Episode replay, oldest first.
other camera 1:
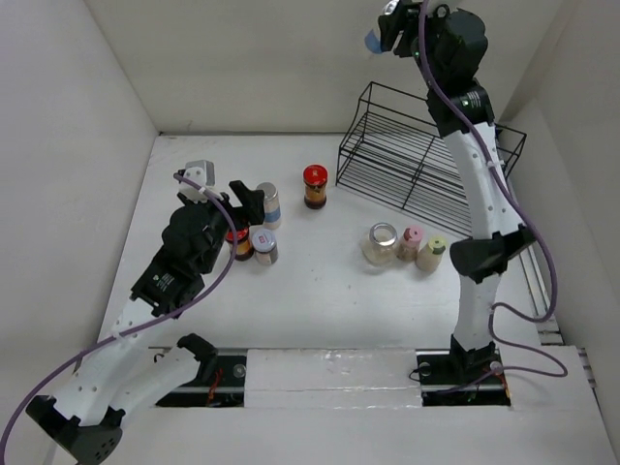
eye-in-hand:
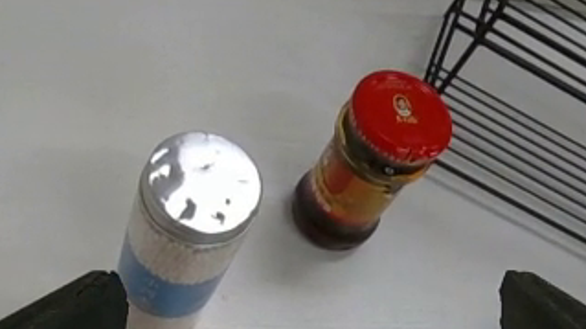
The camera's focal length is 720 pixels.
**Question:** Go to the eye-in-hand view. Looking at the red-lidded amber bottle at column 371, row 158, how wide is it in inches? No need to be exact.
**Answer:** 2 inches

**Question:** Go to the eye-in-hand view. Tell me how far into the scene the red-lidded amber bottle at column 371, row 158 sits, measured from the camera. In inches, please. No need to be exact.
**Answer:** 17 inches

